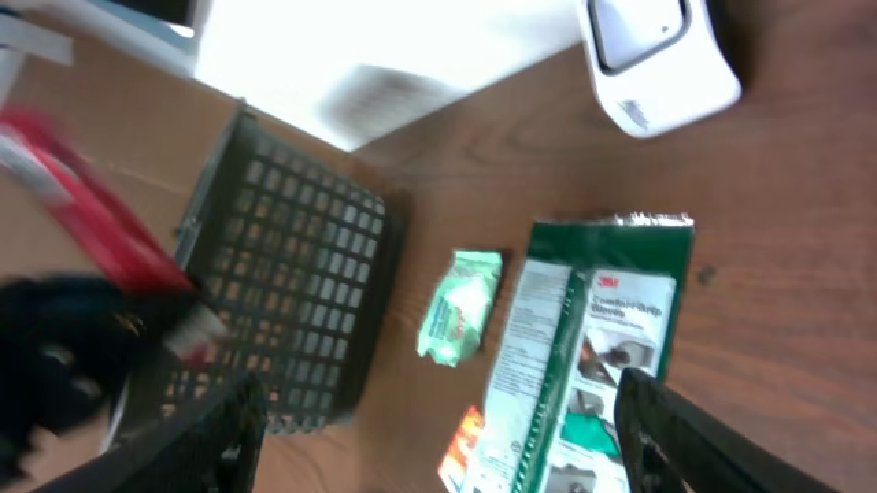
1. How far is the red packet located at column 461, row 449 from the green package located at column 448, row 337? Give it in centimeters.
Around 11.3 centimeters.
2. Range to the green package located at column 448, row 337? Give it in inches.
Around 18.4 inches.
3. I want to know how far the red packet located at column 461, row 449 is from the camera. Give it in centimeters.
Around 39.1 centimeters.
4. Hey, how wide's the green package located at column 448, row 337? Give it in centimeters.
Around 6.4 centimeters.
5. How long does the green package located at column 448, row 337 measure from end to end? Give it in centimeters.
Around 12.9 centimeters.
